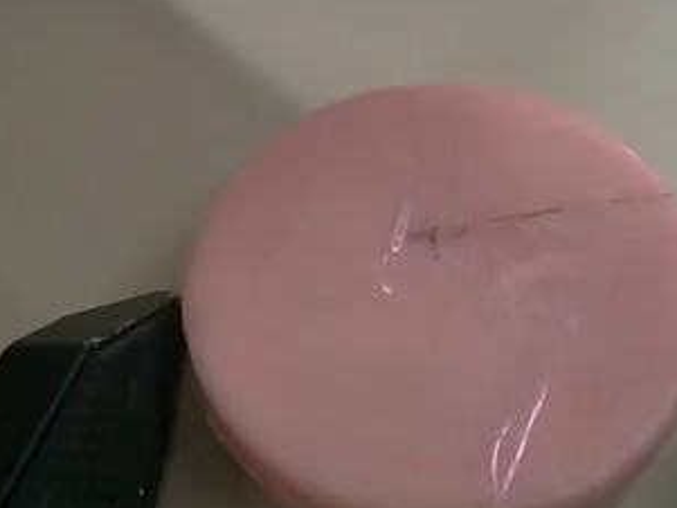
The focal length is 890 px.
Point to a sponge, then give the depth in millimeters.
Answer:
(444,311), 86 millimeters

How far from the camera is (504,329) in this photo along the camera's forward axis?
3.34 inches

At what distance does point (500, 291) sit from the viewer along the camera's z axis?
87 millimetres

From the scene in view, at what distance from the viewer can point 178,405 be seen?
0.103 metres

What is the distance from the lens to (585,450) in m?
0.079

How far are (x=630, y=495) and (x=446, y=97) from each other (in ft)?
0.160

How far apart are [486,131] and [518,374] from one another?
0.095 ft

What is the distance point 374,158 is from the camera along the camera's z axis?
0.317 ft

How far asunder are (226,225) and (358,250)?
0.048 ft

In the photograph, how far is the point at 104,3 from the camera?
5.72 inches

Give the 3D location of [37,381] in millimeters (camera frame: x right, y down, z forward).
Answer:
(-24, 10, 74)

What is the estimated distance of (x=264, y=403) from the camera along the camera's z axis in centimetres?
8.3

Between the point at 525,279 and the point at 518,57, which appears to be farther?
the point at 518,57

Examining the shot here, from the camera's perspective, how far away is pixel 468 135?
0.318 ft

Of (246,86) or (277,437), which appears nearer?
(277,437)

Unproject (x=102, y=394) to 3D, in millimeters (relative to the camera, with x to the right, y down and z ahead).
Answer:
(-21, 12, 81)
